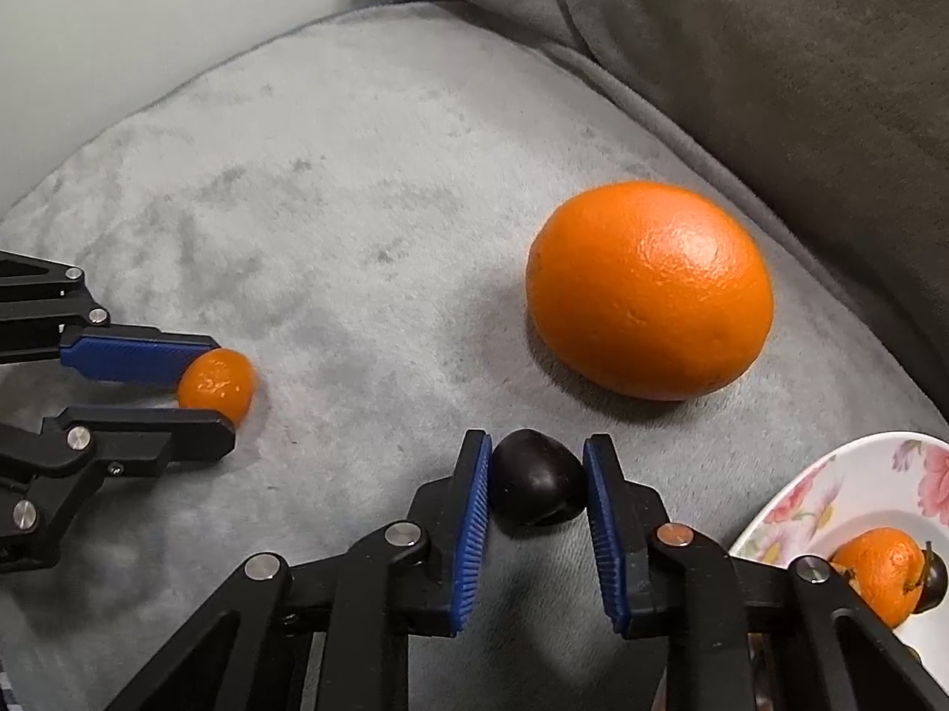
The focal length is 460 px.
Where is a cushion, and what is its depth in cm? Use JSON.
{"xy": [302, 192], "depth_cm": 18.7}
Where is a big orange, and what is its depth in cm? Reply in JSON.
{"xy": [649, 299], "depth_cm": 11.3}
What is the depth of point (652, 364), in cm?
11.9
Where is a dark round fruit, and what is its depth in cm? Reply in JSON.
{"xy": [539, 482], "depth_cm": 10.6}
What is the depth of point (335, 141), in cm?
20.8
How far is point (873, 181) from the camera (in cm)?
14.9
